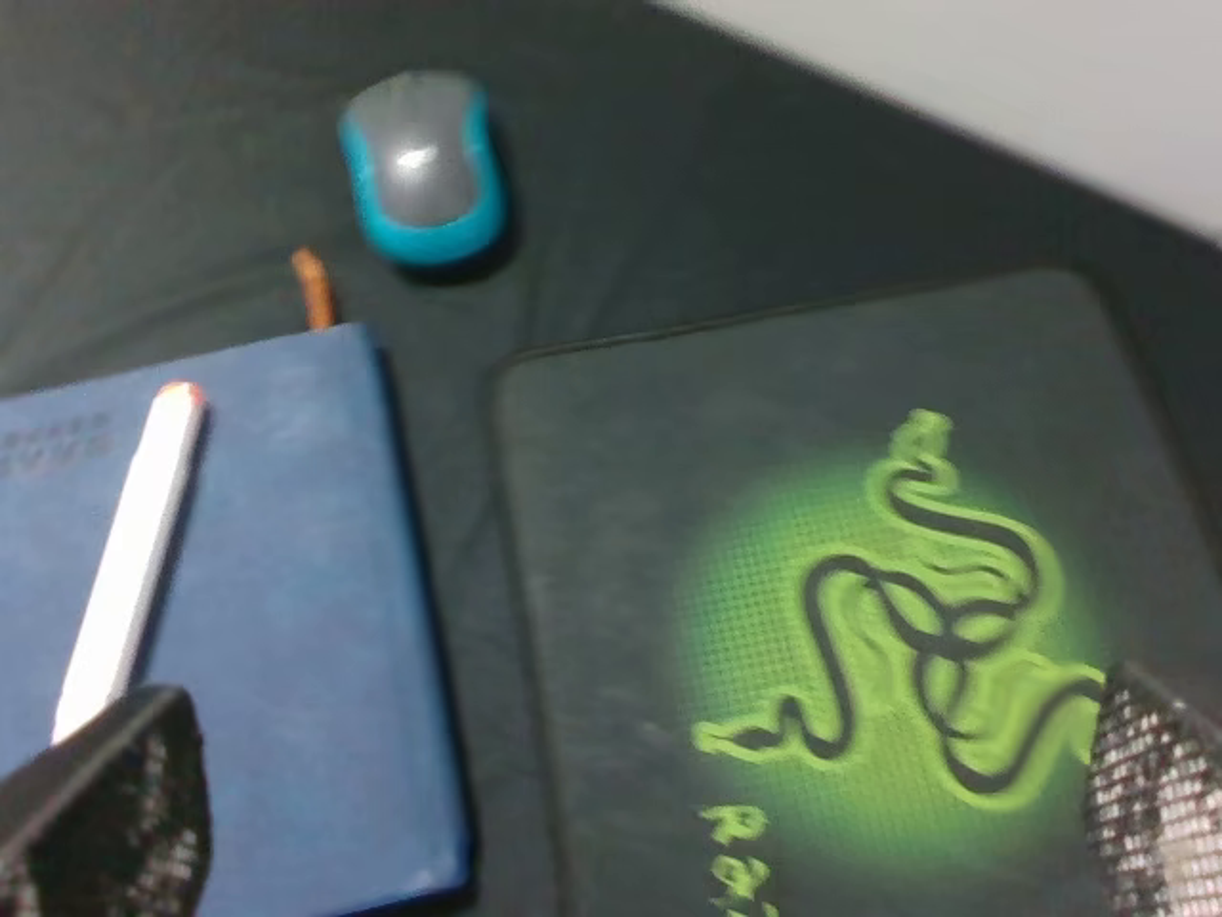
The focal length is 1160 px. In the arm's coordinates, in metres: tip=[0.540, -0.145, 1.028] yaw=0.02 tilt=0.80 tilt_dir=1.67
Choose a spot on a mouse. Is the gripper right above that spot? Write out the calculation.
Mouse: at (424, 170)
Going straight down, the gripper lands at: (666, 893)
Offset right in the picture ≈ -0.087 m
Offset up in the picture ≈ 0.268 m
Picture right, in the arm's axes = (cos(yaw), sin(yaw)) = (cos(0.02), sin(0.02)) = (1.000, 0.020)
Picture up, in the arm's axes = (-sin(yaw), cos(yaw)) = (-0.020, 1.000)
Move = offset right × picture right + offset up × picture up = -0.087 × (1.000, 0.020) + 0.268 × (-0.020, 1.000) = (-0.092, 0.266) m
Target = tip + move = (0.540, -0.145) + (-0.092, 0.266) = (0.448, 0.121) m
Length of the move = √((-0.092)² + 0.266²) = 0.281 m
Lined up (within 0.02 m)? 0.281 ≥ 0.02, so no
